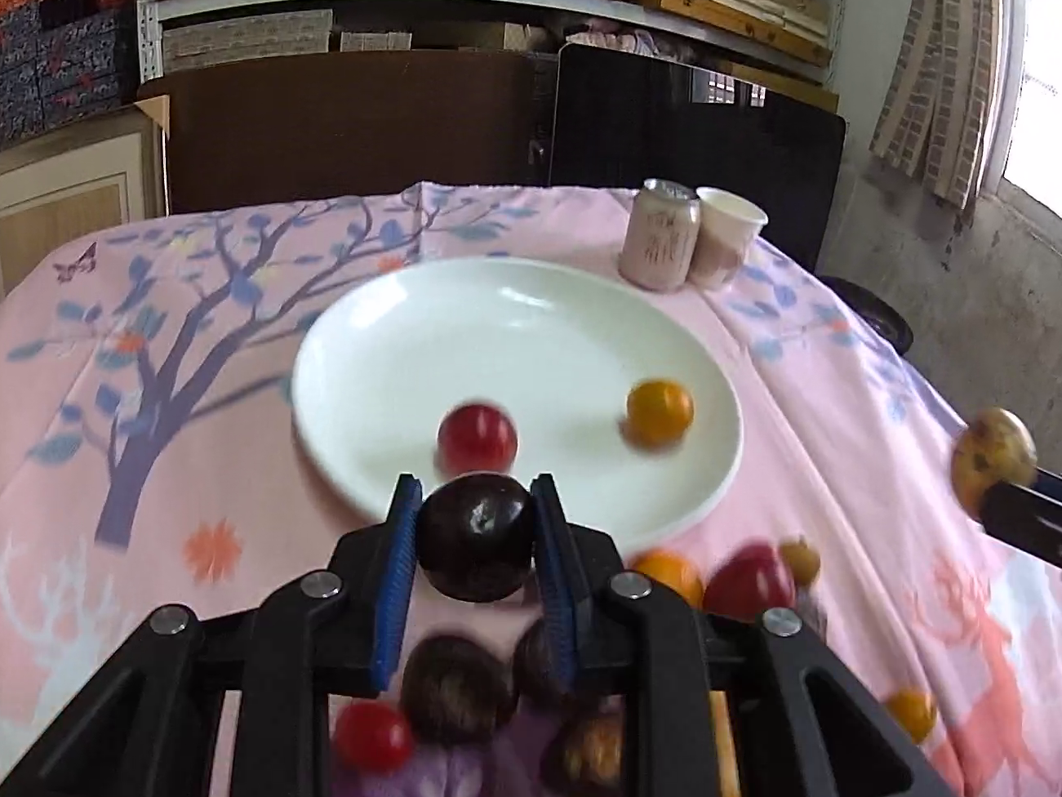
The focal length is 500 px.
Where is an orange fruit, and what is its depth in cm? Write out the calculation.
Pixel: (659, 411)
Edge pixels: (650, 452), (666, 380)
Size in the image = √((666 − 650)² + (452 − 380)²) = 74 px
Real size ≈ 4.1 cm
Depth = focal length × real size / size in the image = 500 × 4.1 / 74 = 27.7 cm
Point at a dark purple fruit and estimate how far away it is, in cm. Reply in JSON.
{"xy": [477, 546], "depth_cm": 10.6}
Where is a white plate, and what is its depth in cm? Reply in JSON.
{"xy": [400, 353], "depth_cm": 32.2}
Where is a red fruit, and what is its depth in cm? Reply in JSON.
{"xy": [477, 436], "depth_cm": 23.1}
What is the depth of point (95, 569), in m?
0.183
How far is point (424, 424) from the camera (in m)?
0.278
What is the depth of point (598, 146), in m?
1.048
